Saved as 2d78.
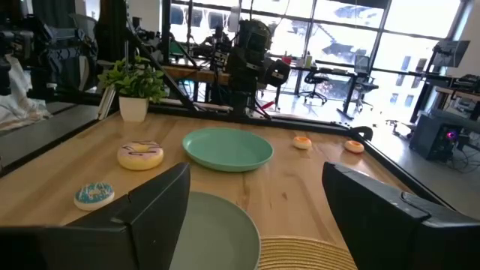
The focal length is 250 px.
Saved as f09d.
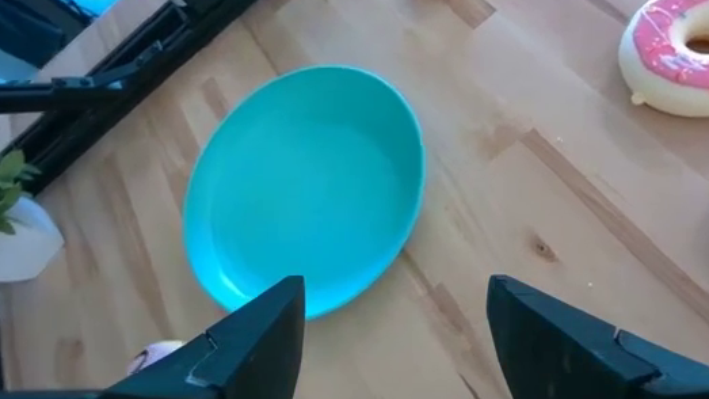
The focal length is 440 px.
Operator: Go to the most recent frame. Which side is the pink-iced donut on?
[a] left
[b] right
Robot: [b]
